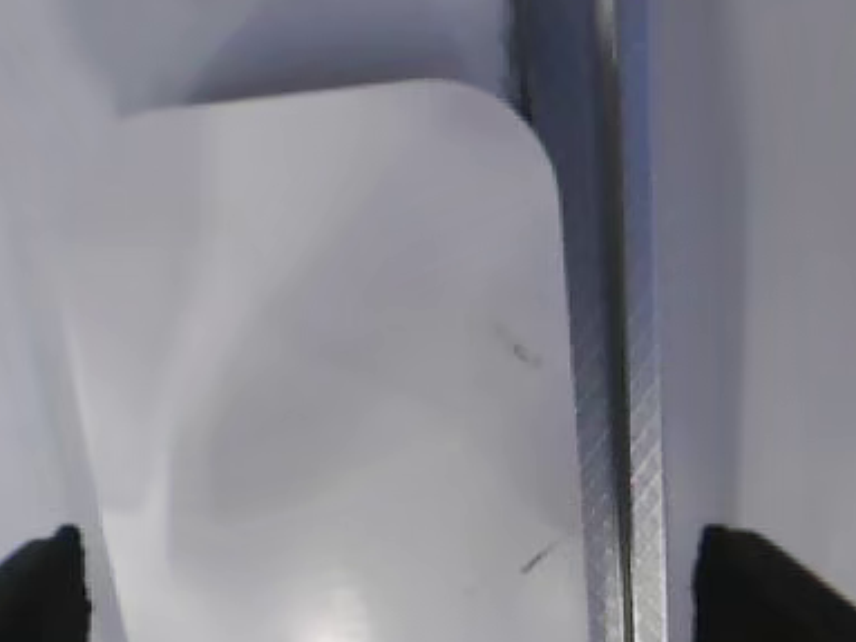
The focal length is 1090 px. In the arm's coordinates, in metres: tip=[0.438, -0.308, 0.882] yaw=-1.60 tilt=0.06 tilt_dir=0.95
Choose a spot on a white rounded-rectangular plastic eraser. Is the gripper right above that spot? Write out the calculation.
White rounded-rectangular plastic eraser: pixel (356, 529)
Going straight down, the gripper lands at: (387, 518)
Offset right in the image ≈ -0.004 m
Offset up in the image ≈ -0.001 m
Image right, in the arm's axes = (cos(yaw), sin(yaw)) = (cos(-1.60), sin(-1.60)) = (-0.029, -1.000)
Image up, in the arm's axes = (-sin(yaw), cos(yaw)) = (1.000, -0.029)
Move = offset right * image right + offset up * image up = -0.004 * (-0.029, -1.000) + (-0.001) * (1.000, -0.029) = (-0.001, 0.004) m
Target = tip + move = (0.438, -0.308) + (-0.001, 0.004) = (0.437, -0.304) m
Length of the move = sqrt((-0.001)^2 + 0.004^2) = 0.004 m
Lined up (within 0.02 m)? 0.004 < 0.02, so yes
